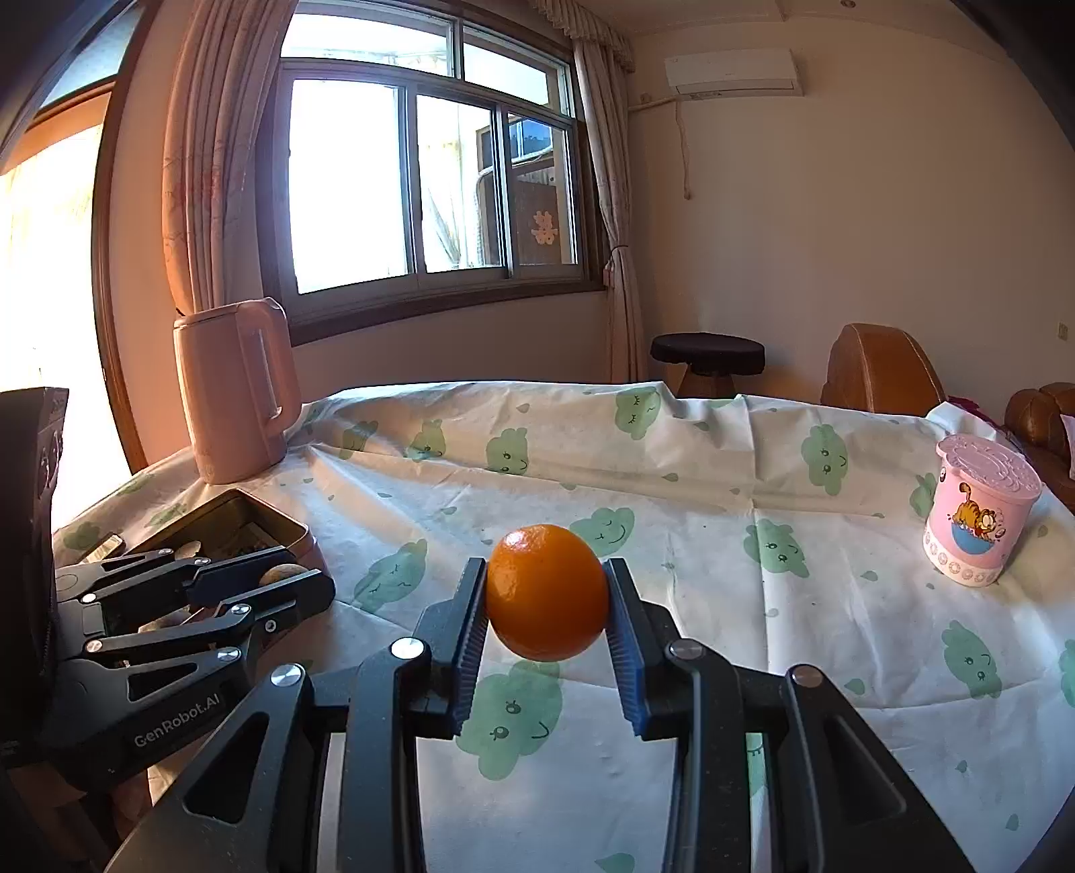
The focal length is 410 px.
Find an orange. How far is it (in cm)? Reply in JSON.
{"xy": [546, 589], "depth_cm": 9.9}
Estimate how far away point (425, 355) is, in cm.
144.5
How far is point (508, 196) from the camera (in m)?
1.60
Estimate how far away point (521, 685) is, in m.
0.18
